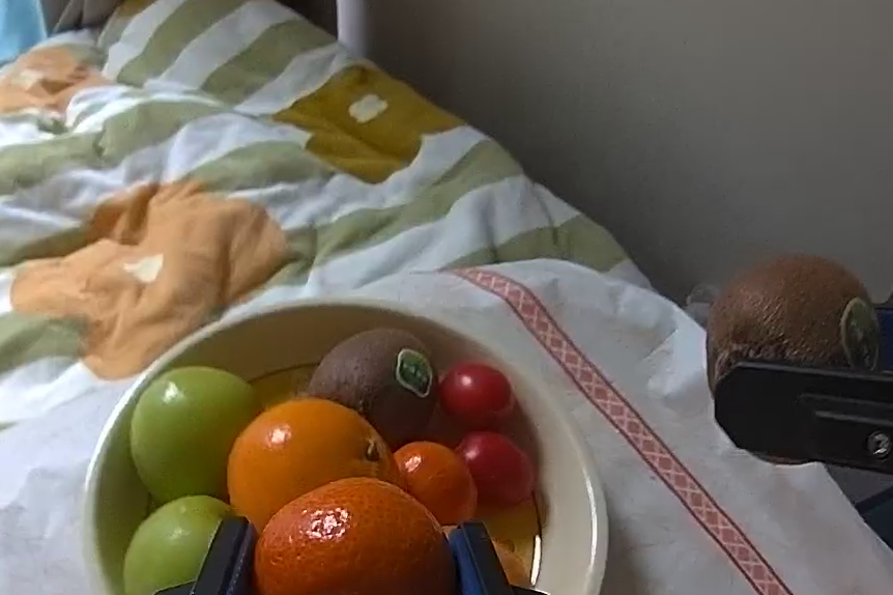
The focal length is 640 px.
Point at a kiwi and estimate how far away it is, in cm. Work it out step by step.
Pixel: (383, 374)
Opposite edges: (334, 347), (432, 410)
Size in pixels = sqrt((432 - 334)**2 + (410 - 347)**2) = 117 px
Actual size ~ 4.7 cm
Distance = focal length * actual size / size in pixels = 640 * 4.7 / 117 = 25.7 cm
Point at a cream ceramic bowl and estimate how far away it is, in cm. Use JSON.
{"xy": [262, 342], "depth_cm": 28.8}
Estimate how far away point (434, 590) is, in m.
0.104
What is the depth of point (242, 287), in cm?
60.7
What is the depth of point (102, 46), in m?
0.949
